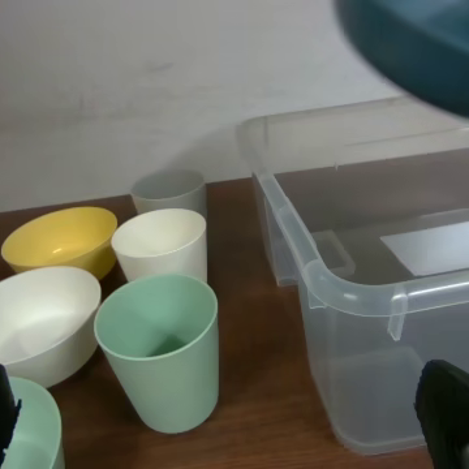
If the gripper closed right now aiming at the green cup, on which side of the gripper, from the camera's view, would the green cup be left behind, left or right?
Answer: left
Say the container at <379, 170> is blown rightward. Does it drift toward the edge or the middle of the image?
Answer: the edge
